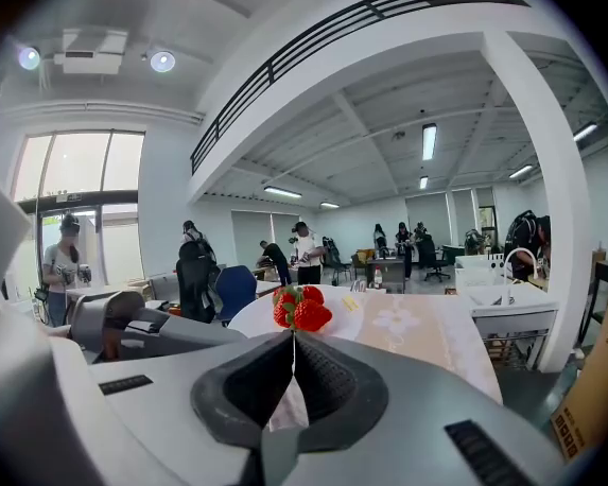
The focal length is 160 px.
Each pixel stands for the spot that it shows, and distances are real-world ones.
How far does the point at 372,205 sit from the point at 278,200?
3206mm

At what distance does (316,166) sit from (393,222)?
10.979 feet

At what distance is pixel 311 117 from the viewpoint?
1831 millimetres

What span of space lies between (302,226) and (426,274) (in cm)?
382.9

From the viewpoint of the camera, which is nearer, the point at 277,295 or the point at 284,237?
the point at 277,295

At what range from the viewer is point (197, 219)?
3515 millimetres

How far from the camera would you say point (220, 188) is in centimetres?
355.9

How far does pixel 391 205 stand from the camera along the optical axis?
16.541 feet

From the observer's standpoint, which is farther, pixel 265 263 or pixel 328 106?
pixel 265 263

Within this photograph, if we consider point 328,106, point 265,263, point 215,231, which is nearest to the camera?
point 328,106

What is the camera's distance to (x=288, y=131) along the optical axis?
6.768ft

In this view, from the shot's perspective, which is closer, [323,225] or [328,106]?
[328,106]

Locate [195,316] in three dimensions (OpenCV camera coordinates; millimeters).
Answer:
(-1002, 681, 1212)

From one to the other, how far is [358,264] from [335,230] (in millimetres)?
1673

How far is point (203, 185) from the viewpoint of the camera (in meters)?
2.671

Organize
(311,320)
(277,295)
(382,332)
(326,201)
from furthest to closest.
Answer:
(326,201) → (382,332) → (277,295) → (311,320)

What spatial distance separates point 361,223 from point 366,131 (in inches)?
147.61

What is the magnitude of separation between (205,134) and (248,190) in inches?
67.97

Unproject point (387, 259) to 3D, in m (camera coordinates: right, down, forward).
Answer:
(1.702, 0.320, 3.054)

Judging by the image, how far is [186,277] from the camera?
1173 mm

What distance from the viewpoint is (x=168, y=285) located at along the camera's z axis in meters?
2.635

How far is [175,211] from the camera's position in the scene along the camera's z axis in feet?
10.146

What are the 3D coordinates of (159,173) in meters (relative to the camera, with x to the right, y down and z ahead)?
(-3.313, -1.676, 2.761)
